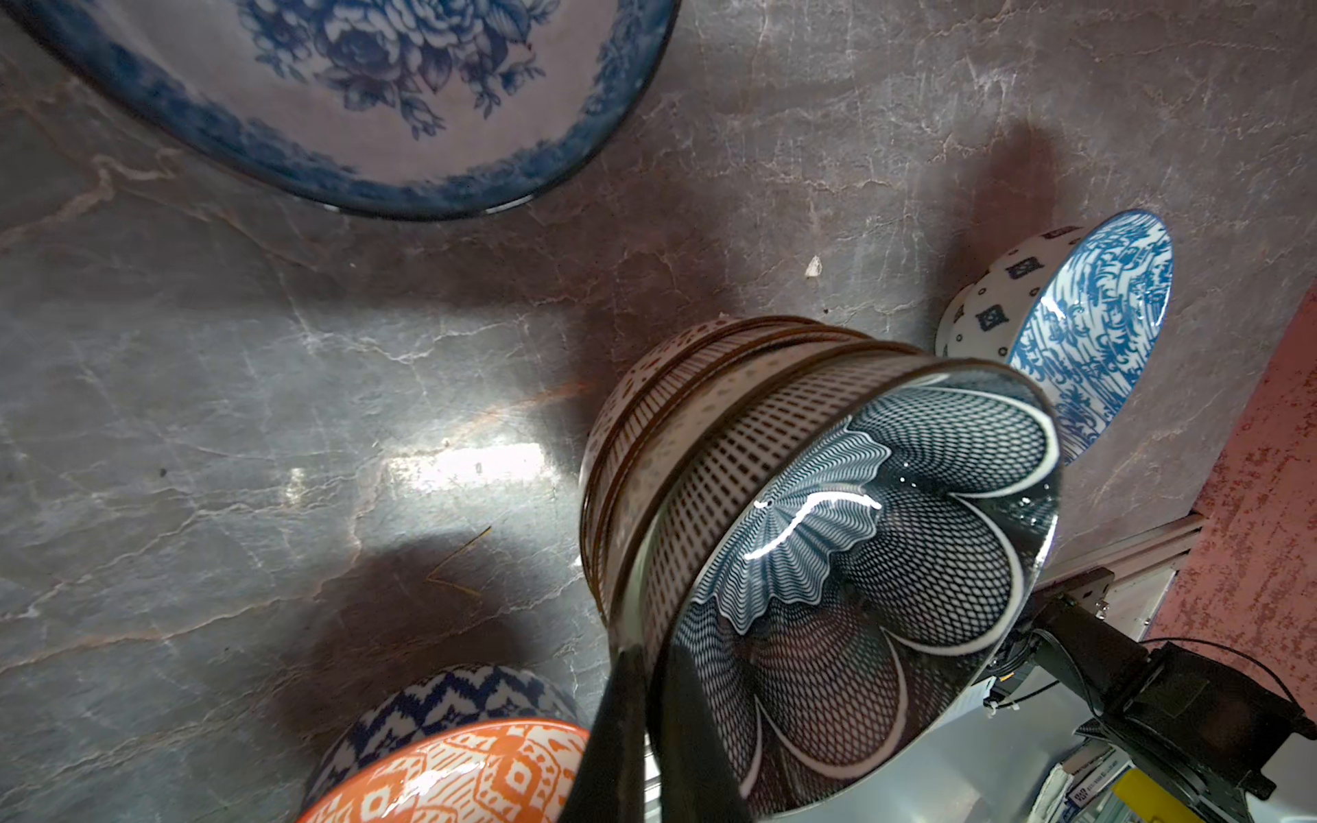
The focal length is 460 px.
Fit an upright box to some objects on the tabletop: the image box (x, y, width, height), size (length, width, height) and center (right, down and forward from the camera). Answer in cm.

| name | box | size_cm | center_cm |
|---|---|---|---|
| blue zigzag patterned bowl | [302, 665, 279, 146] | [7.9, 1.9, 5.1] | [-7.6, 8.8, 16.7] |

